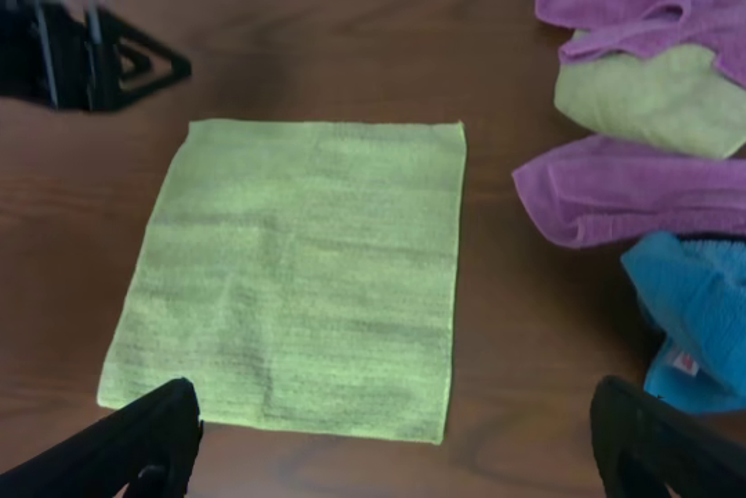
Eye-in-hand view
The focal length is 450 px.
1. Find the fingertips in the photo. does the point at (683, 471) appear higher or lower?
In the photo, the point at (683, 471) appears lower than the fingertips.
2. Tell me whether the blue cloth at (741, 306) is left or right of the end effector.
Going by the photo, right.
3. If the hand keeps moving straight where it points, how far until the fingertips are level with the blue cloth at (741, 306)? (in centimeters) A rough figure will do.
Around 19 centimeters forward.
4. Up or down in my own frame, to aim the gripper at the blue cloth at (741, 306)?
Shift down.
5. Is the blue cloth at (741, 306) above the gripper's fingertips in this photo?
Yes.
